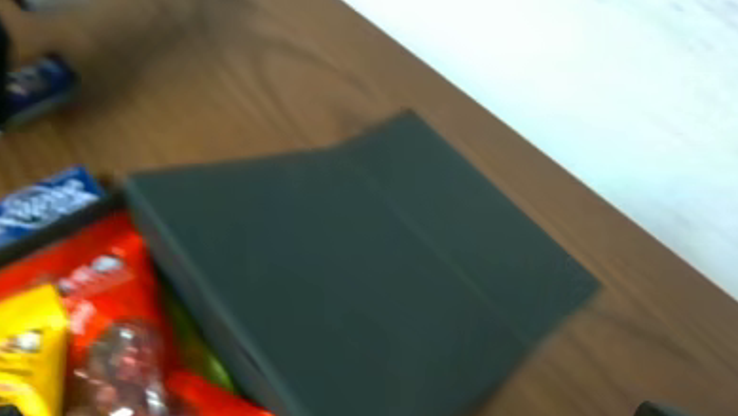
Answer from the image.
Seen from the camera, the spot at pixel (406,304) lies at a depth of 37.6cm.
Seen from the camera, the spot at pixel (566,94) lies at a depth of 48.7cm.
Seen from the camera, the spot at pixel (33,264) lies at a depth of 30.6cm.
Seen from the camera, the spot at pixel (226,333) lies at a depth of 29.8cm.
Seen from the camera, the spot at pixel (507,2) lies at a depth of 48.1cm.
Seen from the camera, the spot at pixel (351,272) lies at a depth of 37.5cm.
